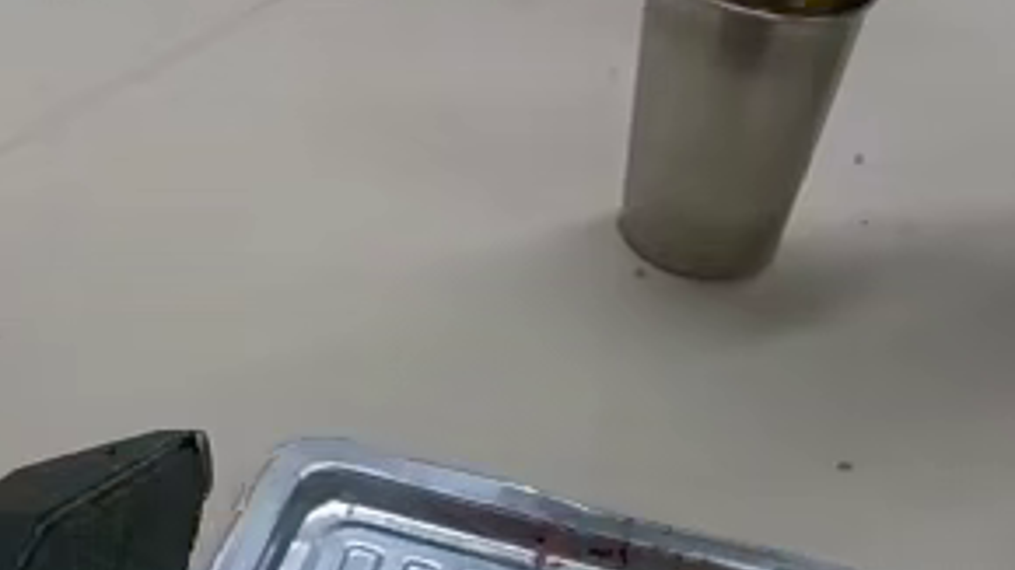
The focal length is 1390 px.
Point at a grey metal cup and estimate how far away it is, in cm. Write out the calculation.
Position in the image: (740, 75)
Endpoints: (635, 94), (827, 111)
Apparent size = sqrt((827 - 635)^2 + (111 - 94)^2) = 193 px
Actual size: about 5.1 cm
Distance = focal length * actual size / apparent size = 1390 * 5.1 / 193 = 36.7 cm
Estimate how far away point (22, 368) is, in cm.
31.8
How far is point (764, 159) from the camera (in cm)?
37.0
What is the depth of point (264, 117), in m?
0.427
